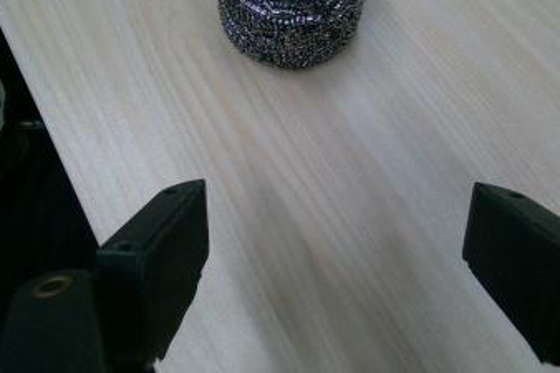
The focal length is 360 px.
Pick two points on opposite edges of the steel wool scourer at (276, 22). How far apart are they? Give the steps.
True size: about 5.1 cm
Edge pixels: (222, 22), (358, 22)
Size in pixels = 358 - 222 = 136 px
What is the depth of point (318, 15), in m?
0.12
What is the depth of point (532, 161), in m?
0.14
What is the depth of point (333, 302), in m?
0.13
